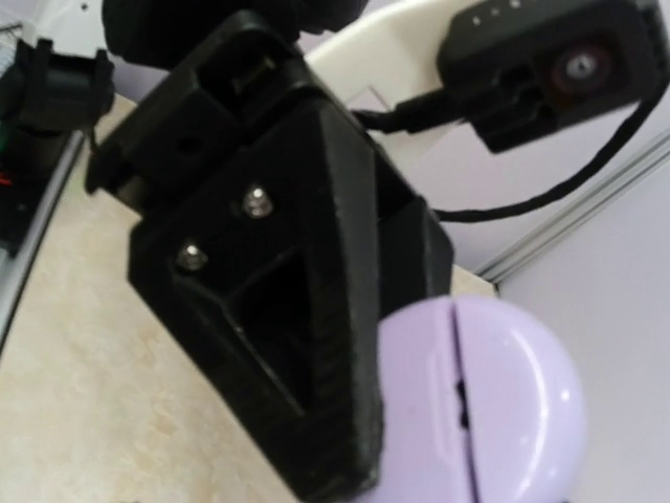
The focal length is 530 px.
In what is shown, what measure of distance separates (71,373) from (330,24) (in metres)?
0.343

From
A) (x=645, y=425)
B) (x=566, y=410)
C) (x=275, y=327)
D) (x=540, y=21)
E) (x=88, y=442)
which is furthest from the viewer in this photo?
(x=645, y=425)

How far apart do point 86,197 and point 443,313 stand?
486 mm

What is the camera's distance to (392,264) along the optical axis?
0.432 ft

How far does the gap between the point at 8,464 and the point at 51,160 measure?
270 mm

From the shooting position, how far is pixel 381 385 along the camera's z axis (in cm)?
9.3

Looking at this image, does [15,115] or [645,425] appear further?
[645,425]

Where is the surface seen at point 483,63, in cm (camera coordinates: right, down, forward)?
(3.5, -4.3, 11.5)

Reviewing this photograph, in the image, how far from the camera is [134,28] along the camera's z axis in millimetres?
207

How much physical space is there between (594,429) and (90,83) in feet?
2.536

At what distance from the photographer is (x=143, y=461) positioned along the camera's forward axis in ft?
1.287

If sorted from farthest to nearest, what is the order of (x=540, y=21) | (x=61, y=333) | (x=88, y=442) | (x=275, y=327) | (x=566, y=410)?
(x=61, y=333) → (x=88, y=442) → (x=275, y=327) → (x=540, y=21) → (x=566, y=410)

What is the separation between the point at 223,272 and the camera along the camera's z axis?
0.397 ft

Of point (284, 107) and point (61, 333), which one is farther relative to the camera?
point (61, 333)

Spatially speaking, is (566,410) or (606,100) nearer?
(566,410)

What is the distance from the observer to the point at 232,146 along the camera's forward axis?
4.79 inches

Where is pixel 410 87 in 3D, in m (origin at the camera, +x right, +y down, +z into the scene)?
(0.022, -0.046, 0.144)

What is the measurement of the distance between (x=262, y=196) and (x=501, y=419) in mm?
66

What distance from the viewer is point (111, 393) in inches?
16.05

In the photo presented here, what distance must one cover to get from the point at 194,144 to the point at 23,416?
0.334 metres

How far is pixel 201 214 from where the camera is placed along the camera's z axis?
0.389 ft

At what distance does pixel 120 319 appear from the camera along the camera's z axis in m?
0.452

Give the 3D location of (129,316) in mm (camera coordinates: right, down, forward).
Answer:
(-179, 58, 458)
